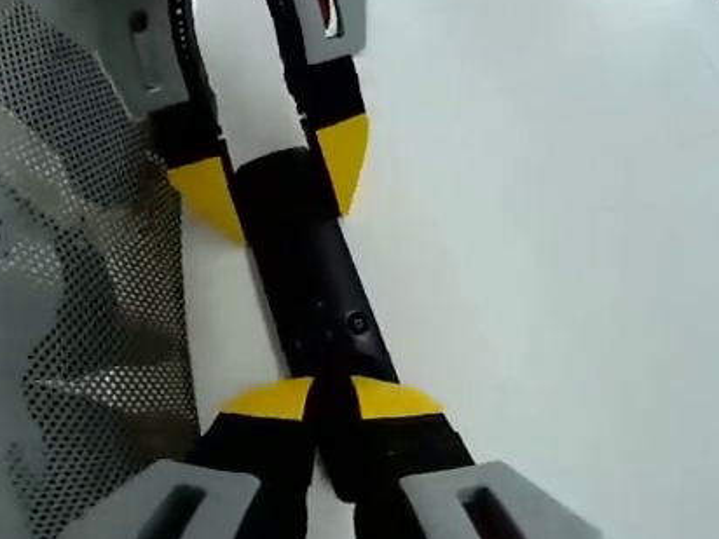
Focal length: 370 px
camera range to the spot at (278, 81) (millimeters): 192
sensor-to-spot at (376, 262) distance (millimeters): 164
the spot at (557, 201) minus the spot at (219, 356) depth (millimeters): 31
